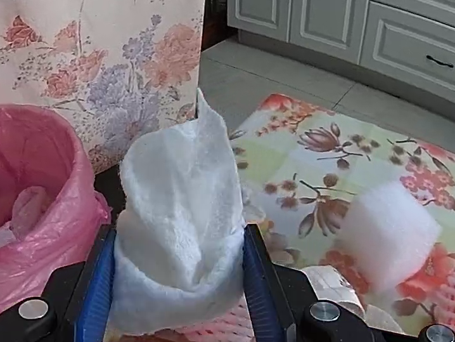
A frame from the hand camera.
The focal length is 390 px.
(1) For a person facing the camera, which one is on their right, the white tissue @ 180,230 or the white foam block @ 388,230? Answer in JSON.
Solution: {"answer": "the white tissue"}
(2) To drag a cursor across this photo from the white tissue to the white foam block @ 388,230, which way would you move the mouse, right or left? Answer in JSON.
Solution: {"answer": "right"}
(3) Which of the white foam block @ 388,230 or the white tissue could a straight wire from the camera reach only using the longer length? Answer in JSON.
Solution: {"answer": "the white foam block"}
